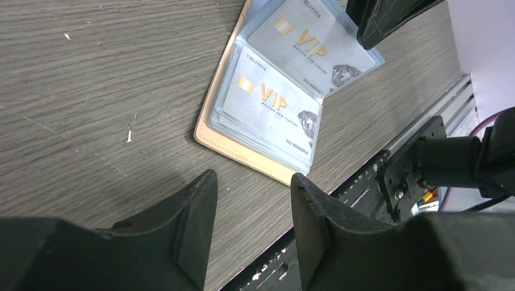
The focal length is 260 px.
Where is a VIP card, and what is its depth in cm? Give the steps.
Position in the image: (301, 39)
Opposite edges: (289, 74), (340, 23)
Apparent size = √((340 − 289)² + (74 − 23)²) = 72 px
True size ≈ 5.3 cm
Distance = focal length × true size ÷ apparent size = 260 × 5.3 ÷ 72 = 19.1 cm
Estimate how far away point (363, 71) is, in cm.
19.1
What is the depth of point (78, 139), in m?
0.13
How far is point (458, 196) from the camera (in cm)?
37.3
